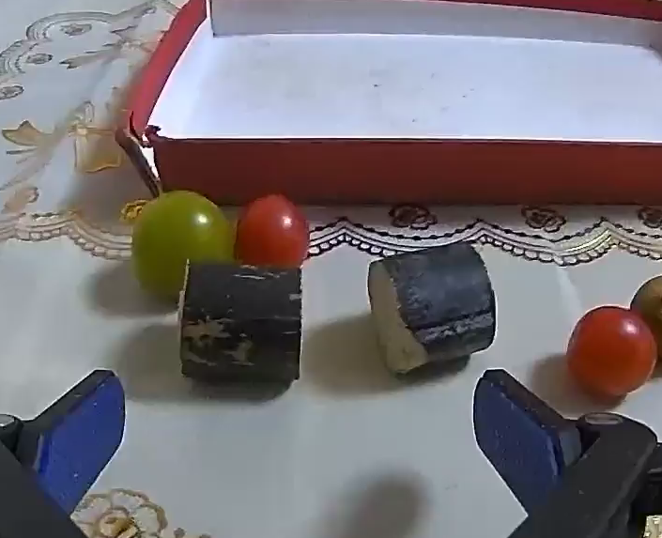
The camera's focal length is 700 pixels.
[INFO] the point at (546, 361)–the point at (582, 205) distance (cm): 9.4
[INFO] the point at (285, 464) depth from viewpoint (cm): 18.2
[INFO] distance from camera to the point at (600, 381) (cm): 19.6
